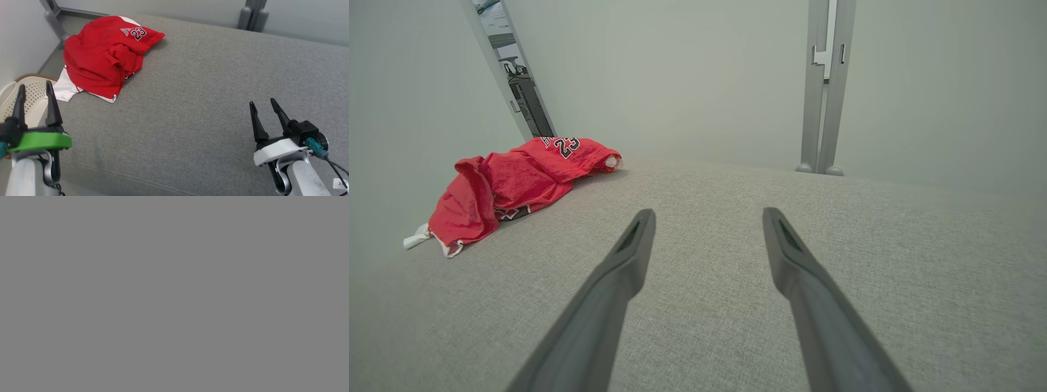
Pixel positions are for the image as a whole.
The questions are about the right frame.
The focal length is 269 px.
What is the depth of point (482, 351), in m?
0.21
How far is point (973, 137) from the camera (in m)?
0.47
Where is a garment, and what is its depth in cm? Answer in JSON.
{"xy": [507, 186], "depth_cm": 34.7}
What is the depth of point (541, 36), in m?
0.86
